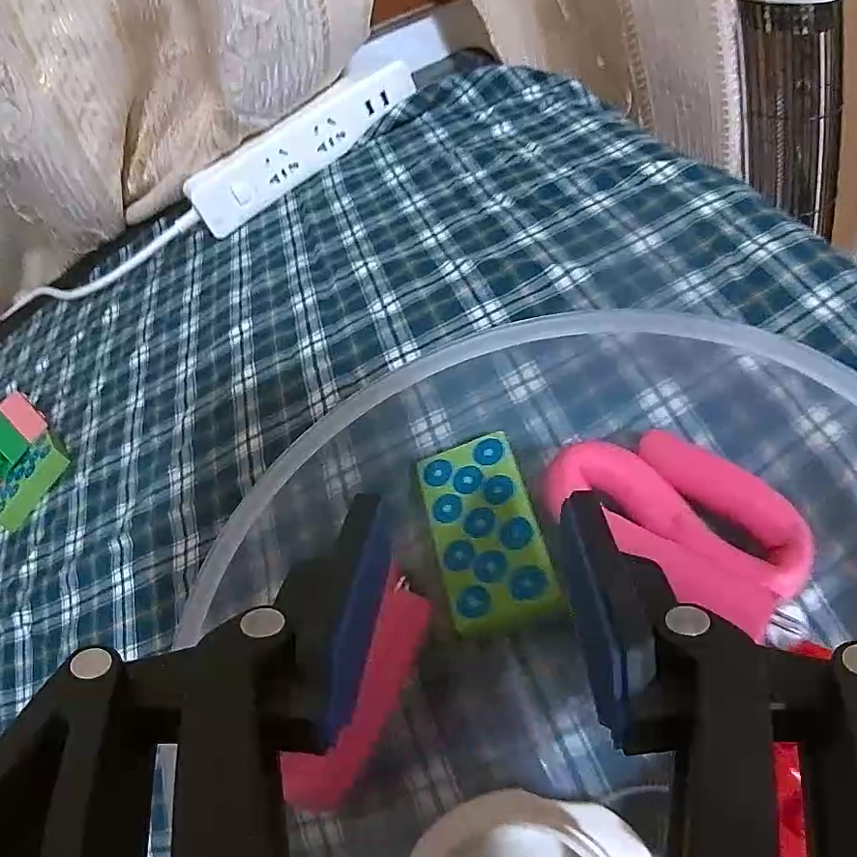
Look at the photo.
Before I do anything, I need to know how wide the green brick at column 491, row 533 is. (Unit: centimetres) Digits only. 3.1
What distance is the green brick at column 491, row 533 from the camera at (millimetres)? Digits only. 166
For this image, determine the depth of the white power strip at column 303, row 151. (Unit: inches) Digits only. 15.6
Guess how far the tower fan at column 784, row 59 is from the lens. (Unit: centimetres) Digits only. 42.9
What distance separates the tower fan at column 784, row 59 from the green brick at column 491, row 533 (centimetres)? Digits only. 48.6
